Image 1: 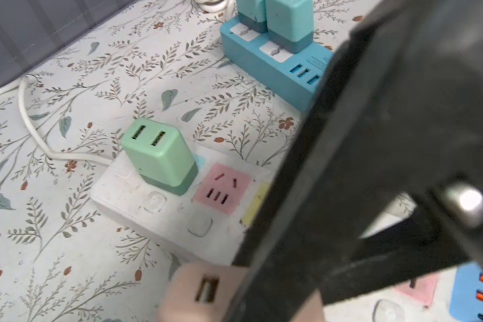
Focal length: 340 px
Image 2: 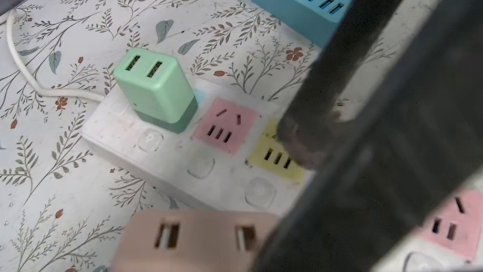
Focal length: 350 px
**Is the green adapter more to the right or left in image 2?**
left

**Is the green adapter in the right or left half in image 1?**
left

